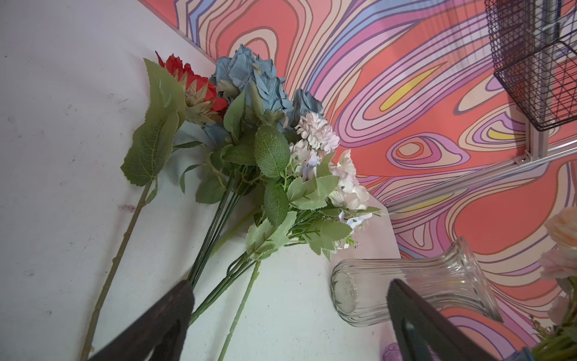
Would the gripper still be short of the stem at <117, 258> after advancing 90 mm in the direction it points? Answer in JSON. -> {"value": false}
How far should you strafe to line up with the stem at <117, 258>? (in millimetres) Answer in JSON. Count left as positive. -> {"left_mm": 149}
